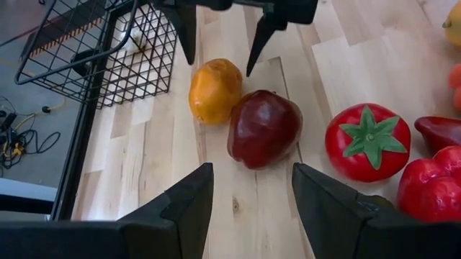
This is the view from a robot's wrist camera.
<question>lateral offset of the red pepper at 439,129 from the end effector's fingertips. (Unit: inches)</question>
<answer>right: 6.6</answer>
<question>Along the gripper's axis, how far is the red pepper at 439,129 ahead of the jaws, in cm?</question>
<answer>9.0</answer>
